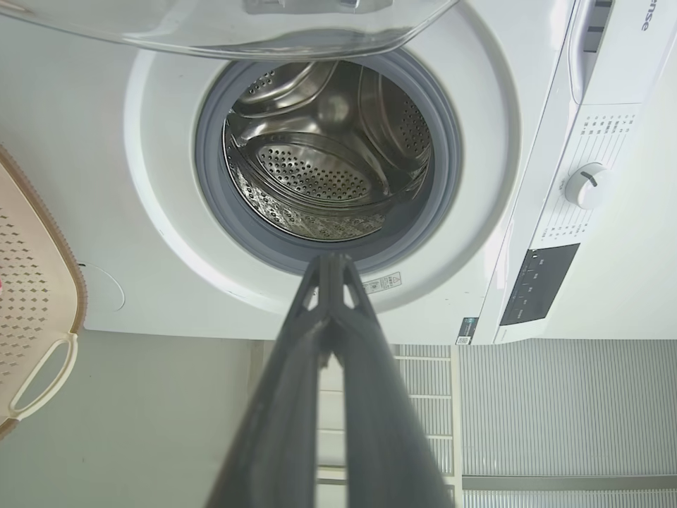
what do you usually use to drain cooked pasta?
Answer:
a colander
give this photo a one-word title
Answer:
laundry
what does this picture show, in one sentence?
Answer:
a grey gripper in front of an open white washing machine with an empty metal drum, with a cream basket off to the left.
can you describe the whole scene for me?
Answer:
a white front-loading appliance stands open, showing an empty metal drum with a grey rubber seal, and its dial and dark display are on the right. a cream basket with small holes sits at the left edge, and a grey gripper reaches in from the bottom. the view is turned sideways, with a pale rack and a ribbed surface in the lower part.
Is the point @ (205, 29) farther from the camera than point (225, 346), or is it the other way around? Format: JSON
Answer:
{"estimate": "point (225, 346)"}
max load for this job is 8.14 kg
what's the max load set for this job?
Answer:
8.14 kg
